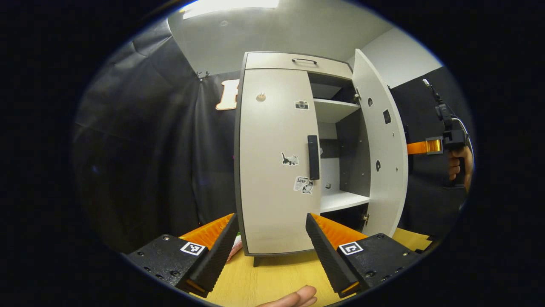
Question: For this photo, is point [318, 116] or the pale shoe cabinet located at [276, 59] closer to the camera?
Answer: The pale shoe cabinet located at [276, 59], by the look of it.

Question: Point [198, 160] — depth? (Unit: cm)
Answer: It's about 75.0 cm away.

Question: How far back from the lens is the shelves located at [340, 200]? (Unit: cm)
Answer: About 46.2 cm.

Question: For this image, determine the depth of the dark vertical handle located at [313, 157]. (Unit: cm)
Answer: Close to 35.8 cm.

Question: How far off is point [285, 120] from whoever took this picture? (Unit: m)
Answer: Close to 0.395 m.

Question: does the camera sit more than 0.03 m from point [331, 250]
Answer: yes

